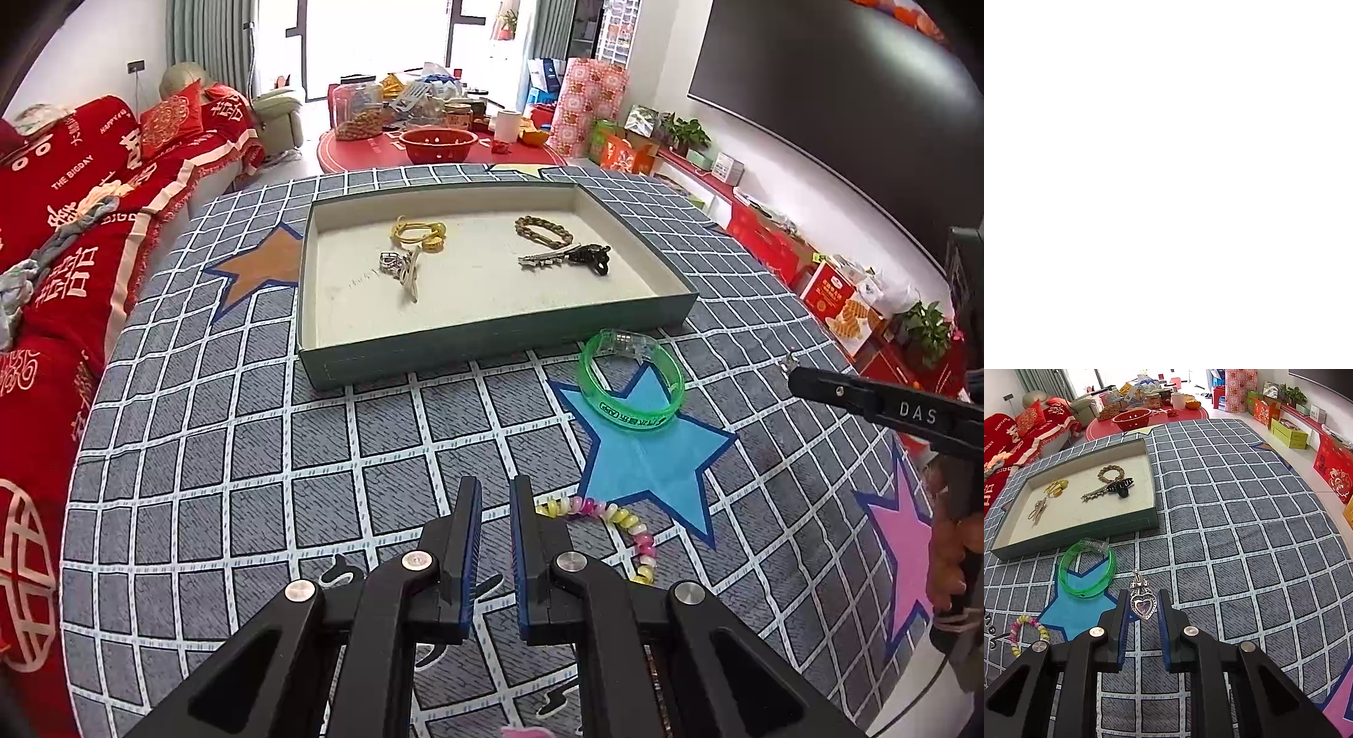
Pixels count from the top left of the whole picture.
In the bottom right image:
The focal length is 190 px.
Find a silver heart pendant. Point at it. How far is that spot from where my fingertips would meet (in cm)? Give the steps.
Where the fingertips would meet: at (1143, 600), depth ~ 12.9 cm
Silver heart pendant: at (1143, 606), depth ~ 12.9 cm
Forward = object depth - fingertip depth = 12.9 - 12.9 = 0.0 cm
Right of the fingertips ~ 0.0 cm
Down from the fingertips ~ 0.4 cm
Total distance = sqrt(forward**2 + right**2 + down**2) = sqrt(0.0**2 + 0.0**2 + 0.4**2) = 0.4 cm
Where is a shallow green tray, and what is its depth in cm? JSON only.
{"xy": [1073, 535], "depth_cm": 23.3}
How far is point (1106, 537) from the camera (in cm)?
24.4
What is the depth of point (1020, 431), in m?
1.555
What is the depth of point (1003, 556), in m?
0.264
